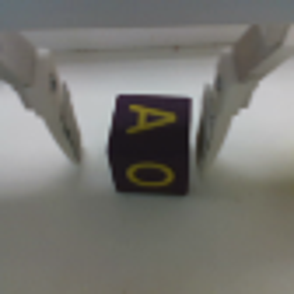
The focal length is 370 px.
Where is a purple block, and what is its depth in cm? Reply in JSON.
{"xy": [148, 148], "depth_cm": 15.7}
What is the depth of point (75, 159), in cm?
18.4
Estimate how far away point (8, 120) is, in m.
0.209
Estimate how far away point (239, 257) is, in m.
0.157
